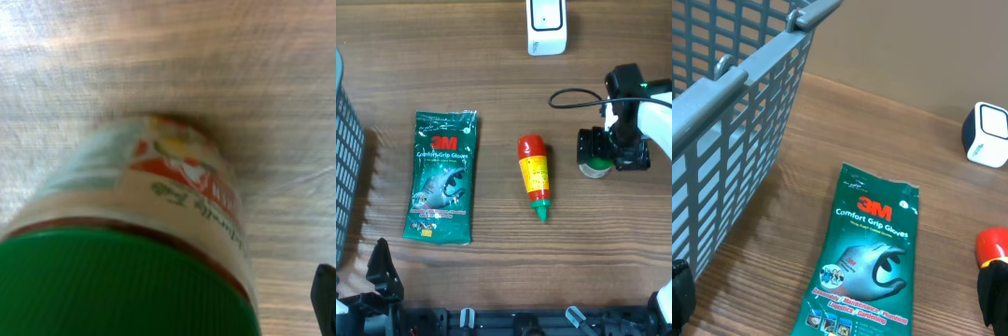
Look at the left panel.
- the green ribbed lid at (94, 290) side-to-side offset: 1.1cm left
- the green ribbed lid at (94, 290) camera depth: 5.0cm
